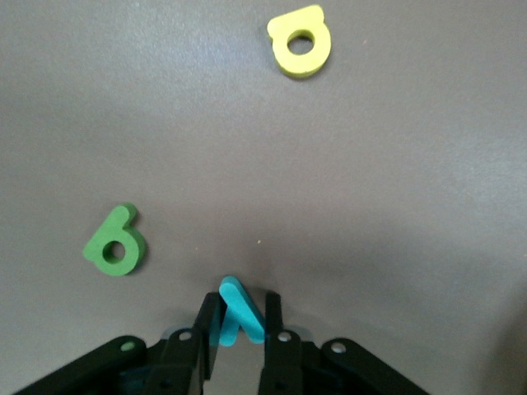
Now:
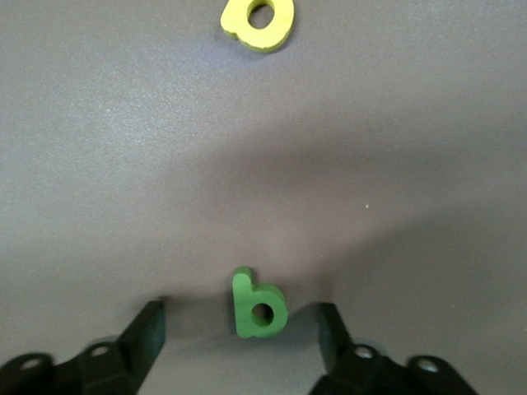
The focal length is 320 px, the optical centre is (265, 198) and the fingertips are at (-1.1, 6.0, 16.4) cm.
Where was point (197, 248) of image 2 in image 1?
[112, 162]
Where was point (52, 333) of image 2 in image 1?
out of view
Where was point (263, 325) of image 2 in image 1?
[108, 261]
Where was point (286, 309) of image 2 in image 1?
[135, 264]
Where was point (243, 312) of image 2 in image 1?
[101, 237]
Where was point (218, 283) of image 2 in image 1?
[104, 201]
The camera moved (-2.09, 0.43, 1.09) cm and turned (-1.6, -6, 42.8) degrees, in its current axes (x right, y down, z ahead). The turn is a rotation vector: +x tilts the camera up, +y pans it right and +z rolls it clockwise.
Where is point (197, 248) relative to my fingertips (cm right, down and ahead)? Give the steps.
Match in image 1: (112, 162)
Lens distortion: small
With the camera's turn undone = (112, 162) rotated by (1.6, 6, -42.8) degrees = (161, 253)
Parallax in x = 161 - 197 = -36 px
Pixels from centre = 161 - 265 = -104 px
Depth = (focal length · move right - pixels from centre · move ahead) / parallax = (320 · (-2.09) - (-104) · 1.09) / (-36) = (-668.8 - (-113.36)) / (-36) = -555.44 / (-36) = 15.4 cm
Right of the camera = (x - centre x) · depth / focal length = (197 - 265) · 15.4 / 320 = -3.3 cm
Down from the camera = (y - centre y) · depth / focal length = (248 - 198) · 15.4 / 320 = 2.4 cm
From the fingertips = (right, down, depth) - fingertips = (-3.3, 2.4, 15.4) - (-1.1, 6.0, 16.4) = (-2.2, -3.6, -1.0) cm
If I closed now, would that point be between the fingertips? no
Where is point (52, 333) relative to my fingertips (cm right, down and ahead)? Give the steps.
Match in image 1: out of view, so can't triangulate
Depth ≈ 15.7 cm
Right of the camera ≈ -10.6 cm
Down from the camera ≈ 6.7 cm
From the fingertips = (right, down, depth) - fingertips = (-10.6, 6.7, 15.7) - (-1.1, 6.0, 16.4) = (-9.5, 0.7, -0.7) cm
If I closed now, would that point be between the fingertips? no
